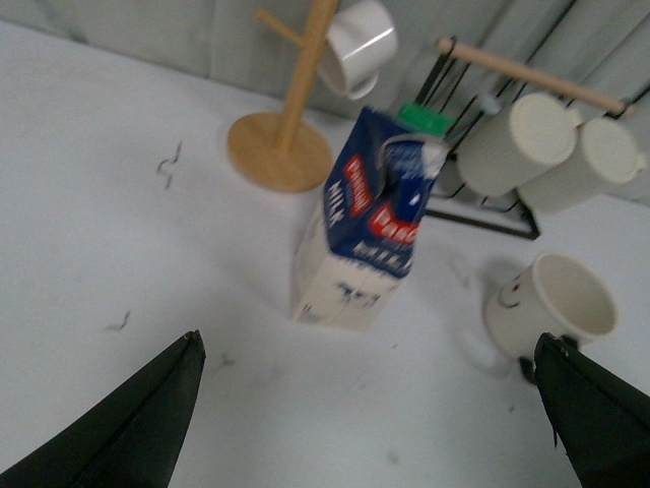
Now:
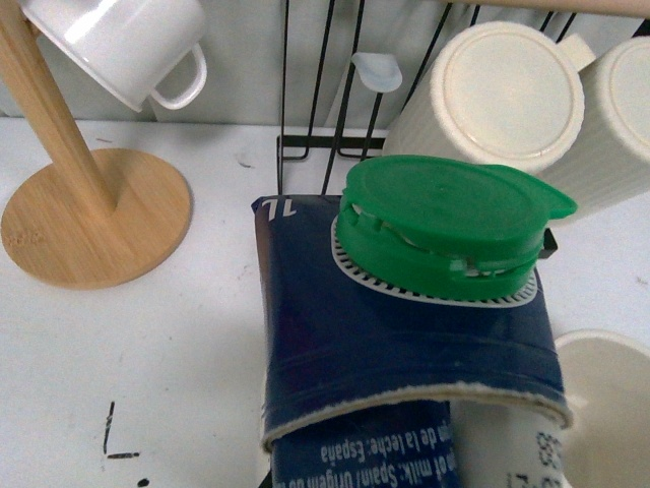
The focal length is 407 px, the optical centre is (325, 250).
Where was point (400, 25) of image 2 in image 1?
[480, 83]
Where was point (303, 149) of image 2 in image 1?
hidden
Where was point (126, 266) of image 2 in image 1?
[301, 183]
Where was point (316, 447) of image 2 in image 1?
on the gripper
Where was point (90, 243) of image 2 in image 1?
[280, 165]
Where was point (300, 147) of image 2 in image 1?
hidden
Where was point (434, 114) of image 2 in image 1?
[509, 129]
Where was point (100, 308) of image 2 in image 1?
[283, 203]
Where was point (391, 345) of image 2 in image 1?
on the gripper
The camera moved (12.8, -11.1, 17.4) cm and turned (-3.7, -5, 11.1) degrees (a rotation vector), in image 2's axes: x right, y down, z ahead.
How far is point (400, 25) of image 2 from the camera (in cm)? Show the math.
Same point in image 1: (480, 83)
Lens distortion: small
With the camera's turn undone = (480, 83) rotated by (3.7, 5, -11.1) degrees = (487, 12)
Disparity in x = 487 - 400 = 87 px
Pixels from centre = 487 - 325 = 162 px
Depth = (focal length * move right - pixels from centre * move ahead) / disparity = (407 * 12.8 - 162 * 17.4) / 87 = (5209.6 - 2818.8) / 87 = 2390.8 / 87 = 27.5 cm
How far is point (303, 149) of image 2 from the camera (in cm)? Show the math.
Same point in image 1: hidden, so can't triangulate
Estimated depth ≈ 36.2 cm
